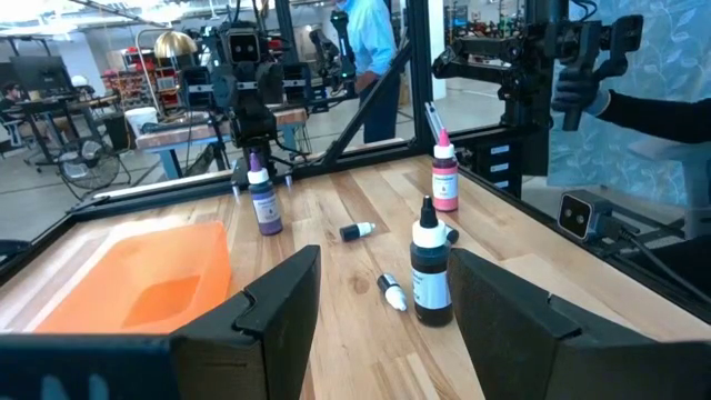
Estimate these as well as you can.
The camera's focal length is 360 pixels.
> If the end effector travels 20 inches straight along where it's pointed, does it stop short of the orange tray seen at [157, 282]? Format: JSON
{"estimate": false}
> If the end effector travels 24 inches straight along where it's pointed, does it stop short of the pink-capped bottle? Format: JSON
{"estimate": false}
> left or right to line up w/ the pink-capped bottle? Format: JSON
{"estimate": "right"}
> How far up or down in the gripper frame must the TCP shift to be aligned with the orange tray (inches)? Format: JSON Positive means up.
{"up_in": -7.6}
